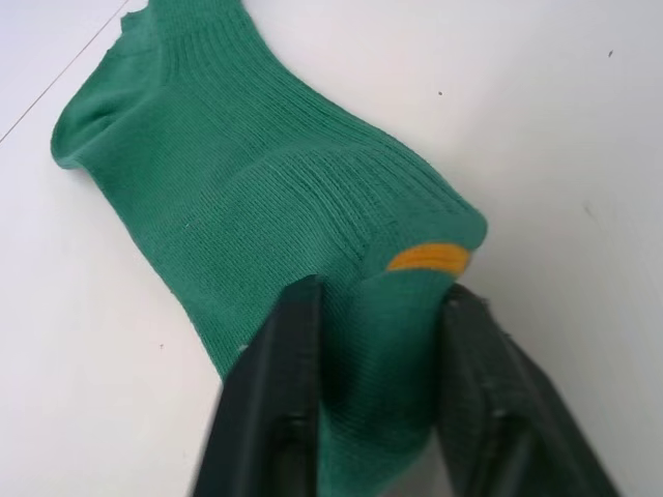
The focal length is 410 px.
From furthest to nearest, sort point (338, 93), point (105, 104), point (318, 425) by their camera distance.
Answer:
point (105, 104), point (338, 93), point (318, 425)

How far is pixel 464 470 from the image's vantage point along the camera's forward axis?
6.4 cm

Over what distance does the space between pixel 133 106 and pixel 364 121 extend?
0.095m

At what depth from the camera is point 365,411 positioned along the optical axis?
0.235 feet

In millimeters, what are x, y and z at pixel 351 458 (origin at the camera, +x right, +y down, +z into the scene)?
(4, 37, 72)

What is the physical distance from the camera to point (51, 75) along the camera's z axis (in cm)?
20.4

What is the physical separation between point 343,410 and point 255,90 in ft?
0.352

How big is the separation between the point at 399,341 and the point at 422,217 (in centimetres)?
2.9

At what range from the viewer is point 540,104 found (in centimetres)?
10.5

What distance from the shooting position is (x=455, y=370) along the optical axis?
0.065 metres

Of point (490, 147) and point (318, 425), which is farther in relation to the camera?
point (490, 147)

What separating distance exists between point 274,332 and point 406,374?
25 mm

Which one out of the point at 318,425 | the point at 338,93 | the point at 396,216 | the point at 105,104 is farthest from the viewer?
the point at 105,104

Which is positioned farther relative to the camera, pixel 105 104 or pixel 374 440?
pixel 105 104

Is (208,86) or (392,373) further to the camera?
(208,86)

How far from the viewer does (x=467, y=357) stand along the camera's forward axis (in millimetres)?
63

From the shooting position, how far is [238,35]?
0.153 meters

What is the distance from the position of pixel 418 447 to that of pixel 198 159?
106 millimetres

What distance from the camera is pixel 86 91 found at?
16.9 centimetres

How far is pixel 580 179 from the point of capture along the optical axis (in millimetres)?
95

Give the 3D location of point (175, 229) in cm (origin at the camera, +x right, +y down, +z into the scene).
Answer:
(-4.7, -0.6, 12.3)

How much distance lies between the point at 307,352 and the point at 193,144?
0.329 ft

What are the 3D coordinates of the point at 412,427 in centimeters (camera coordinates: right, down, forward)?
(1.5, 3.2, 7.3)
